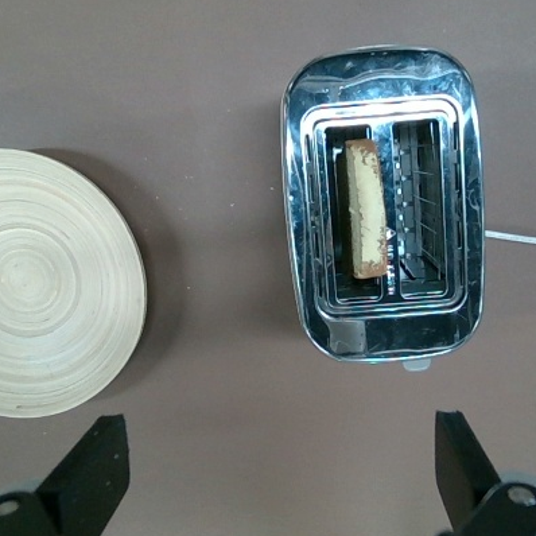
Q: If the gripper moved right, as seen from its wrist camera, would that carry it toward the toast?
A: yes
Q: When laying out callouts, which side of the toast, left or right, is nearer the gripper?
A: left
